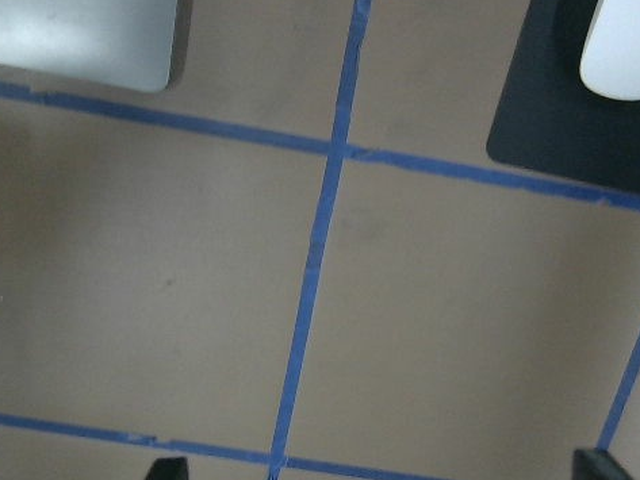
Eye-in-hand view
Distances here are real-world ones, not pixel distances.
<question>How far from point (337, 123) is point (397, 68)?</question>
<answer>4.9 centimetres</answer>
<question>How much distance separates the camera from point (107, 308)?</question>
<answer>43.4 centimetres</answer>
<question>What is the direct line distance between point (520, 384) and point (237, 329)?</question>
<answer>20.7 centimetres</answer>
